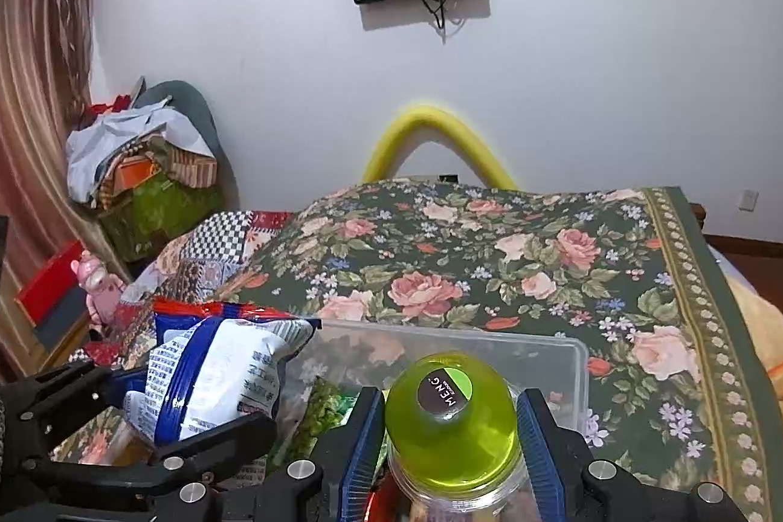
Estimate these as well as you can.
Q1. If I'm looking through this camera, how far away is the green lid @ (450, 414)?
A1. 10.3 cm.

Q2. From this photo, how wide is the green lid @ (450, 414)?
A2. I'd put it at 4.0 cm.

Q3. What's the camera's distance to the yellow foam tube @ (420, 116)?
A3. Approximately 113.1 cm.

